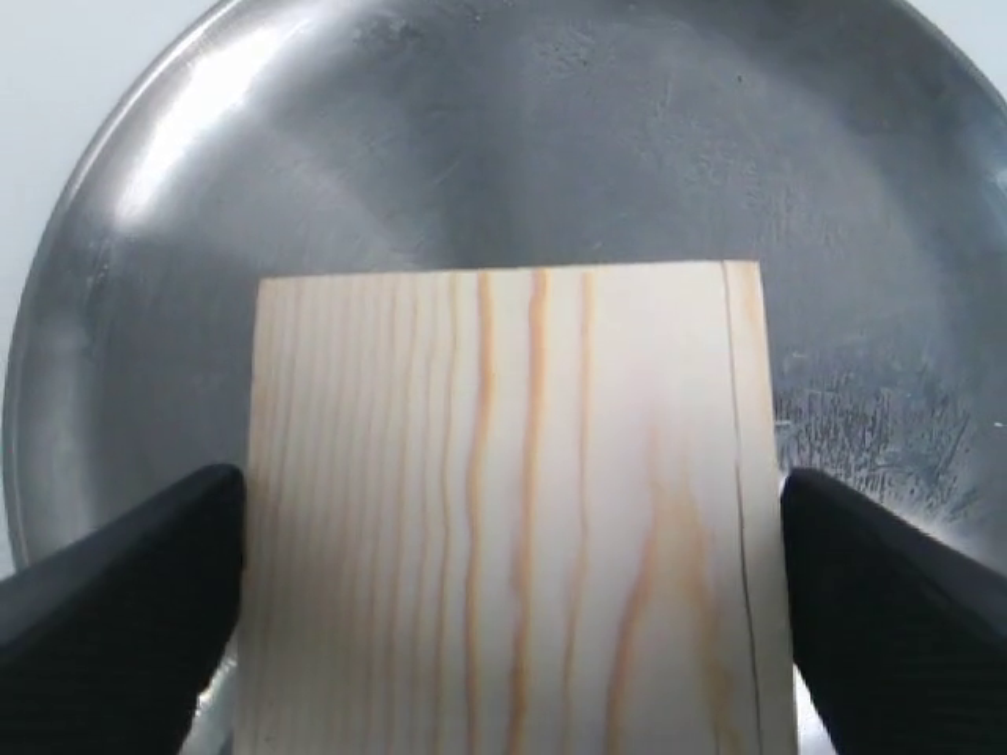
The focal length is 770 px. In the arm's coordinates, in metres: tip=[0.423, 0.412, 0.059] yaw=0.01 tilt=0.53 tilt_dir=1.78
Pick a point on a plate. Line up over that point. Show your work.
Plate: at (820, 140)
Spot straight below the gripper: (512, 564)
Offset right in the picture ≈ 0.071 m
Offset up in the picture ≈ 0.099 m
Picture right, in the arm's axes = (cos(yaw), sin(yaw)) = (cos(0.01), sin(0.01)) = (1.000, 0.010)
Picture up, in the arm's axes = (-sin(yaw), cos(yaw)) = (-0.010, 1.000)
Move = offset right * picture right + offset up * picture up = 0.071 * (1.000, 0.010) + 0.099 * (-0.010, 1.000) = (0.070, 0.100) m
New position = tip + move = (0.423, 0.412) + (0.070, 0.100) = (0.493, 0.512) m
Length of the move = sqrt(0.070^2 + 0.100^2) = 0.122 m
Lined up before the move (within 0.02 m)? 0.122 >= 0.02, so no
